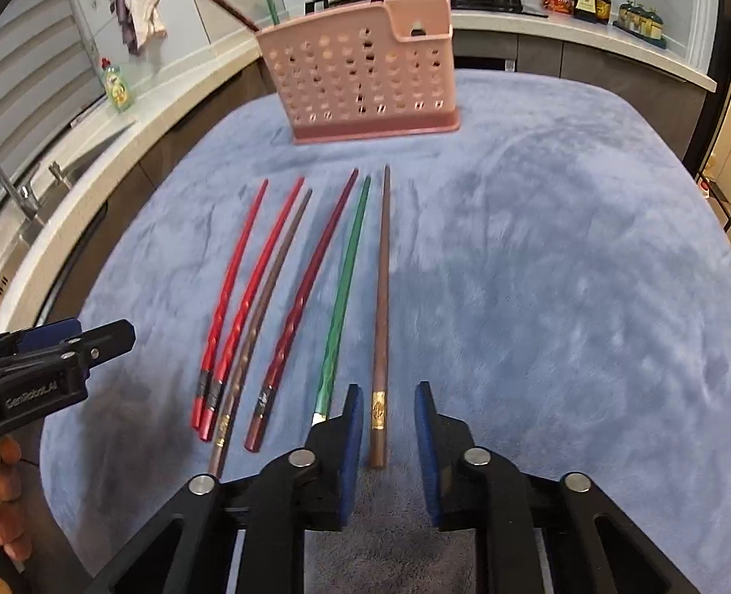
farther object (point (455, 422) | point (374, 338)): point (374, 338)
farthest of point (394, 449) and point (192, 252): point (192, 252)
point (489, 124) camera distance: 30.0cm
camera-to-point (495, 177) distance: 24.7cm
